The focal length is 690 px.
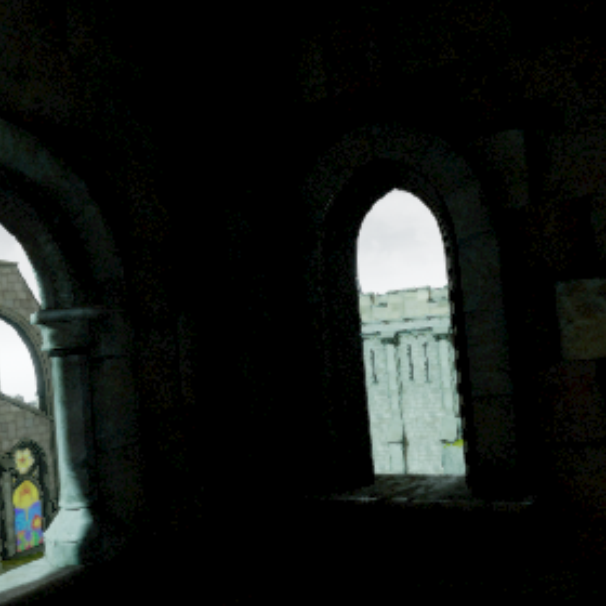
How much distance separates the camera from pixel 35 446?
3585 centimetres

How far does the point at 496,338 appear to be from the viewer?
3.61 m

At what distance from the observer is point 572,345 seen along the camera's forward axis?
3453 mm

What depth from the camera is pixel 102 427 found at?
3452 millimetres

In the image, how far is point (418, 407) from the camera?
38.7m

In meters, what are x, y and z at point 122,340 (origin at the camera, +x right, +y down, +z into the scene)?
(-0.90, 0.19, 3.61)

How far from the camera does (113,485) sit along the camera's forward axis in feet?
11.3

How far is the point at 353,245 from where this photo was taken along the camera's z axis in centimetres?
426

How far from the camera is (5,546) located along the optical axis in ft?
111

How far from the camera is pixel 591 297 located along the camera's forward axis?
11.2 ft
